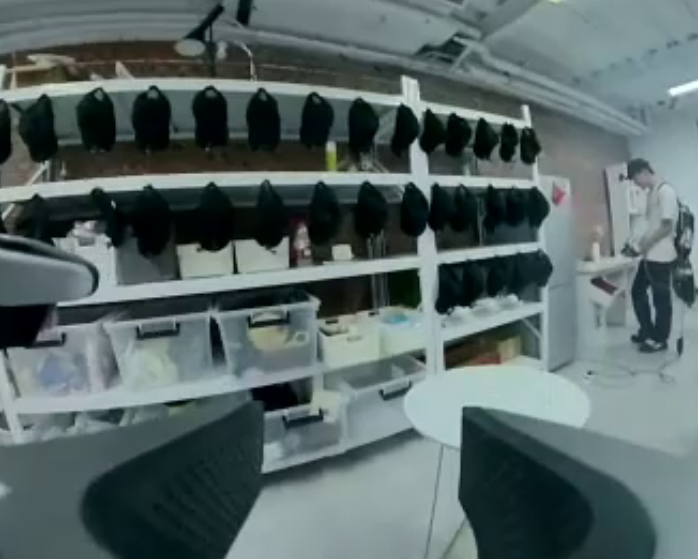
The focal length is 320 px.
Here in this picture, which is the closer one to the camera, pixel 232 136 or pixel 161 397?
pixel 161 397

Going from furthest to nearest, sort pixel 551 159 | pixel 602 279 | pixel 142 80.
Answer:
pixel 551 159, pixel 602 279, pixel 142 80

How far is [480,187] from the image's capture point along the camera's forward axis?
1720 mm

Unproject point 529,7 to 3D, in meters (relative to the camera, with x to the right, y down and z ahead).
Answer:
(1.236, -1.853, 1.564)

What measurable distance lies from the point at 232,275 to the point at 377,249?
109.4cm

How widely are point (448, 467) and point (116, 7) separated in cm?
343.9

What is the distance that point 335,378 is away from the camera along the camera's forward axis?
1536mm

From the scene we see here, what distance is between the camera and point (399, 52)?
2.033m

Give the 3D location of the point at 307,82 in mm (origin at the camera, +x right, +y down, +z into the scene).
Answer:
(-296, -1332, 1940)

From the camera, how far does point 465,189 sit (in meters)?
1.643

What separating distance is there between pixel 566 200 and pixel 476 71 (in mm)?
1262

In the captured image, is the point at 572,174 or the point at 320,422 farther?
the point at 572,174

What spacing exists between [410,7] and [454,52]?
0.755 meters

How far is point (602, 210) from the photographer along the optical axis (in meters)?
3.319

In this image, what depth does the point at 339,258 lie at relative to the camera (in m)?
1.491

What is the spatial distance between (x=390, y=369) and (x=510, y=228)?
1260mm

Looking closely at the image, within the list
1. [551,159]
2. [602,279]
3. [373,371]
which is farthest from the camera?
[551,159]

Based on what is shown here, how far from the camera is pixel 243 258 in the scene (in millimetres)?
1392

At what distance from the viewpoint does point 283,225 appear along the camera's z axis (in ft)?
4.244

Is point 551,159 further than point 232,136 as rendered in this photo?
Yes

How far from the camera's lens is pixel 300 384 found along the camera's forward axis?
5.205 ft

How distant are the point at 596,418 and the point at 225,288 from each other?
6.782 ft

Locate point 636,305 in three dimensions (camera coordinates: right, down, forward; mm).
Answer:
(2494, 275, 2212)
